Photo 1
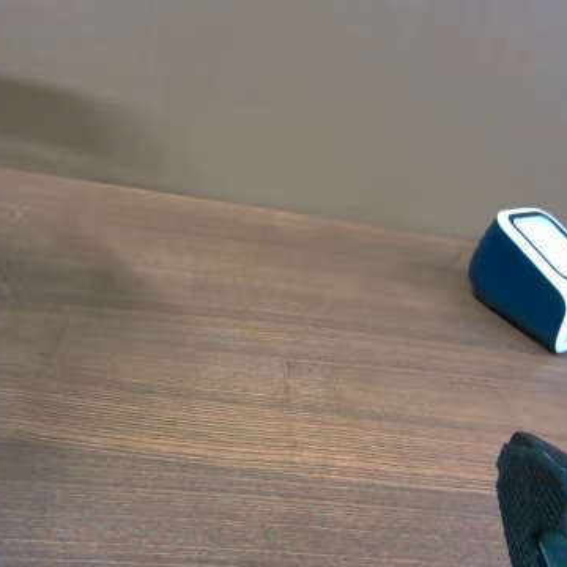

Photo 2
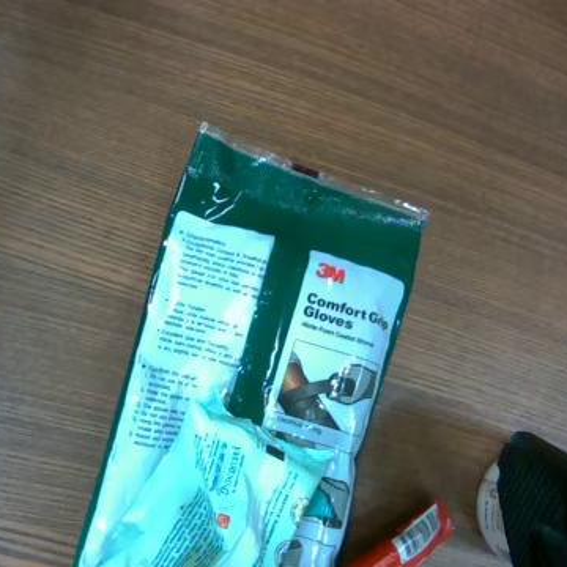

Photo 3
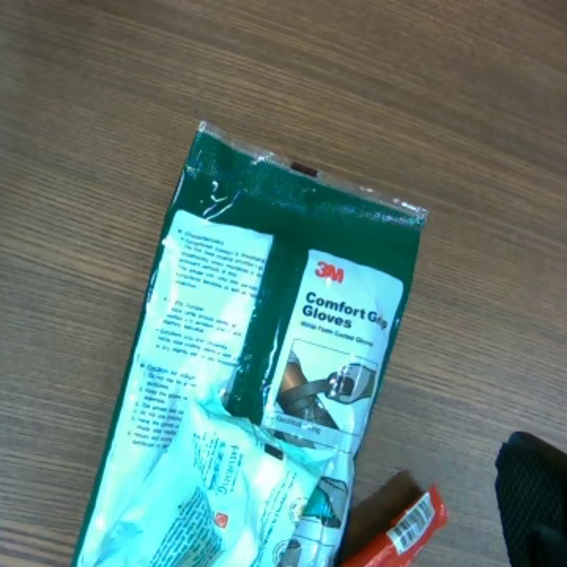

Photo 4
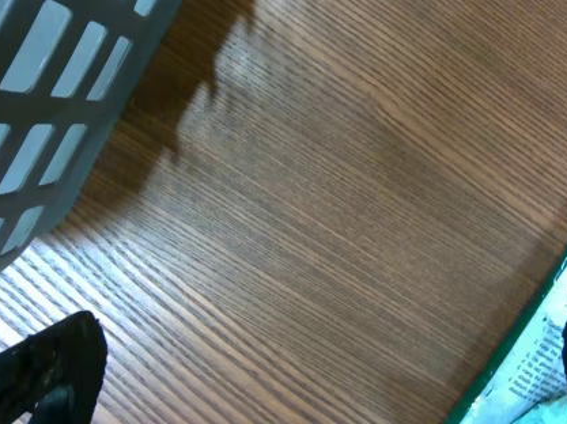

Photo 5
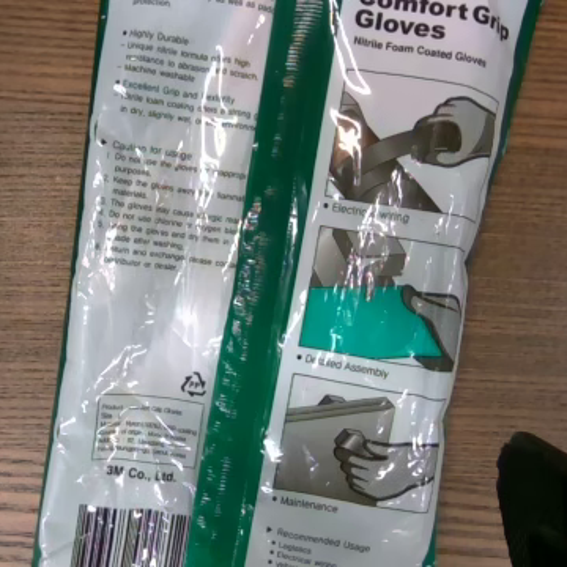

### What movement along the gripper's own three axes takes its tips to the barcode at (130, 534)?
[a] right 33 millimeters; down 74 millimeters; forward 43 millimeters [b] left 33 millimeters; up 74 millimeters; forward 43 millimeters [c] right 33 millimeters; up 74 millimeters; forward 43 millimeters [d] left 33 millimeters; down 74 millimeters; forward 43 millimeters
d

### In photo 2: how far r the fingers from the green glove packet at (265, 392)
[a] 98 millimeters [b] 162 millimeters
b

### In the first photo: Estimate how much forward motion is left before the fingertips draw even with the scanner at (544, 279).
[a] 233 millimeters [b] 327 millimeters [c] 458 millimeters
b

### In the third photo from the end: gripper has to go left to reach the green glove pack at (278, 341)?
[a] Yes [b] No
b

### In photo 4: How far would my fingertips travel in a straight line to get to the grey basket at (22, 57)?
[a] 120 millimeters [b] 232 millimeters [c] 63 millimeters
a

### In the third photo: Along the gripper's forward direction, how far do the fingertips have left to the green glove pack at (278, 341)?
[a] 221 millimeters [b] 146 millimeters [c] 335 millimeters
b

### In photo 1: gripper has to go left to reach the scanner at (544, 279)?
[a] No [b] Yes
a

